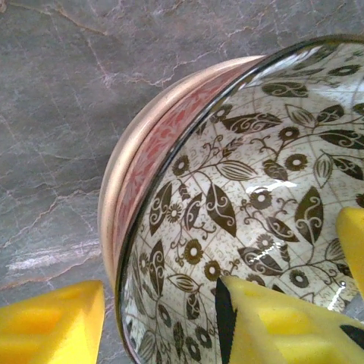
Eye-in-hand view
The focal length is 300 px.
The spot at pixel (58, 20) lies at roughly 125 mm from the camera.
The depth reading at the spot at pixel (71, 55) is 130 mm.
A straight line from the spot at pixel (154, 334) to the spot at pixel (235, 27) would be 149 mm long.
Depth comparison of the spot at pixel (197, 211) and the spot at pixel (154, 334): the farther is the spot at pixel (197, 211).
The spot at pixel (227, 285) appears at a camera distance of 84 mm.
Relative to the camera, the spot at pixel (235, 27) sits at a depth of 157 mm.
